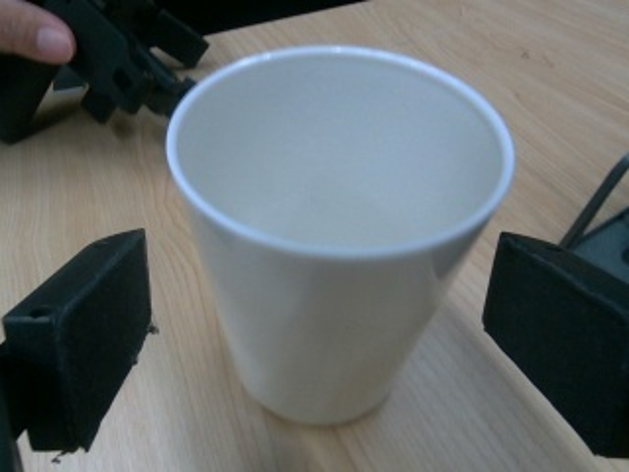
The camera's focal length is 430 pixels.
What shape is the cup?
It is round with an open top, and it tapers to a narrower base.

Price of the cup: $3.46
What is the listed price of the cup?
$3.46

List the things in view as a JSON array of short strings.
["white cup", "wooden table", "black gripper jaws", "black mechanical device", "part of a person's hand"]

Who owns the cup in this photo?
The photo can't show who owns the cup, so I can't tell.

Range to point (571, 276)? (Unit: metres) Digits only.
0.077

From where this photo was taken, how far away is the white cup seen at (341, 227)? (Unit: metres) Digits only.
0.146

What's the depth to point (6, 195)? (Unit: metres) Digits only.
0.217

What's the distance from my viewpoint to point (103, 113)? (Unit: metres) Digits only.
0.228

